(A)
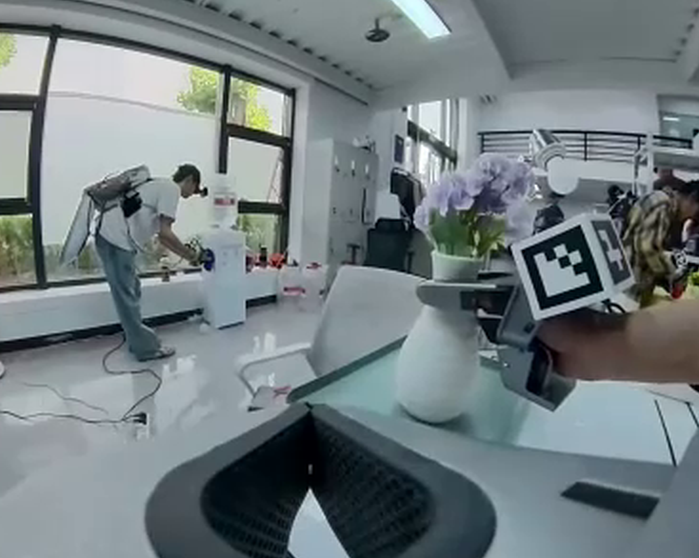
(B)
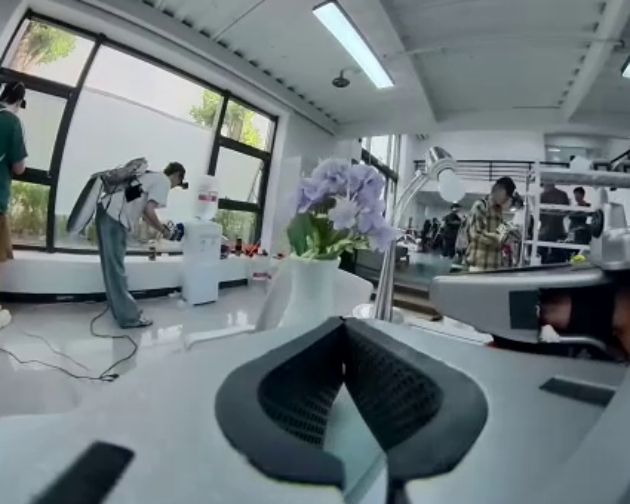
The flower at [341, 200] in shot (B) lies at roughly 0.7 feet from the camera.
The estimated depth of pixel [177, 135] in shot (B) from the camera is 7.2 feet.
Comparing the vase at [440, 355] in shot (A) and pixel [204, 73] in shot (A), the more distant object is pixel [204, 73] in shot (A).
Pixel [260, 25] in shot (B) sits 5.0 feet from the camera.
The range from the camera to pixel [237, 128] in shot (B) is 9.0 feet.
